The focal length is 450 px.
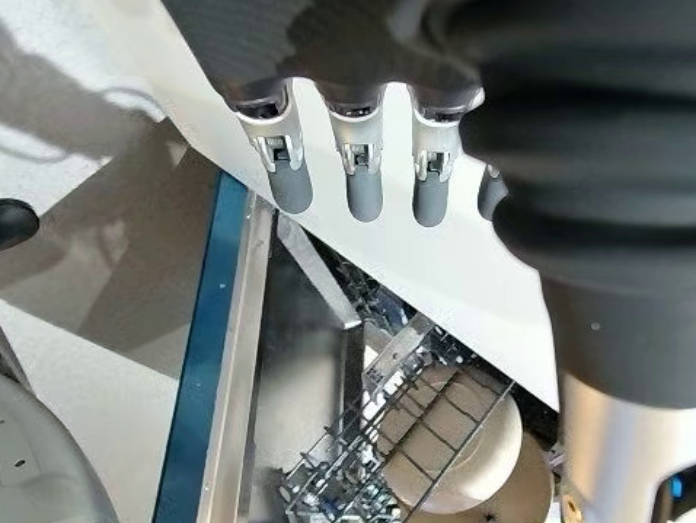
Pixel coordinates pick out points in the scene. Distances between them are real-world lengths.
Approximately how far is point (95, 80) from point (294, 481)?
0.556 metres

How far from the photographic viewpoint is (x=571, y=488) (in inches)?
3.70

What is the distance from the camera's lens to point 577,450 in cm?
8.4

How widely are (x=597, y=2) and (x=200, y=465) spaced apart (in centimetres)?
46.8

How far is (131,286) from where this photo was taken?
0.801m

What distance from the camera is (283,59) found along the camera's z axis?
9.3 centimetres

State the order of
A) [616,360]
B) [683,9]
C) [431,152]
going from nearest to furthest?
[683,9]
[616,360]
[431,152]

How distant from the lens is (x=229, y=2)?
8.0cm

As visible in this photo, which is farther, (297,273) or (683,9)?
(297,273)

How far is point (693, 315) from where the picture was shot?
55mm

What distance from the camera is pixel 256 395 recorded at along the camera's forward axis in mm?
483

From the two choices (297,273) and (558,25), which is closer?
(558,25)

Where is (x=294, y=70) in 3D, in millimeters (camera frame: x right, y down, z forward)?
(-10, -38, 97)

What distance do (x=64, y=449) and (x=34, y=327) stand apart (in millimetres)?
512

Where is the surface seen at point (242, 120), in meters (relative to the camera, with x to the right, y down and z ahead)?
(-0.029, -0.039, 0.137)

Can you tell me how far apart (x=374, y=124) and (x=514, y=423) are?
429mm

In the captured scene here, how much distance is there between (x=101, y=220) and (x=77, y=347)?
24.1 centimetres

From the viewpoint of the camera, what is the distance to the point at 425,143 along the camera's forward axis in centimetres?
15.3

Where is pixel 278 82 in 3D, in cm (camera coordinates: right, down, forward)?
(-1.5, -3.8, 10.6)

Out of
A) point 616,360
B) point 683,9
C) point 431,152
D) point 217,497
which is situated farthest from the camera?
point 217,497

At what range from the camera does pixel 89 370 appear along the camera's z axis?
84.0 cm

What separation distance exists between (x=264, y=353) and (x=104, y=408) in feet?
1.788
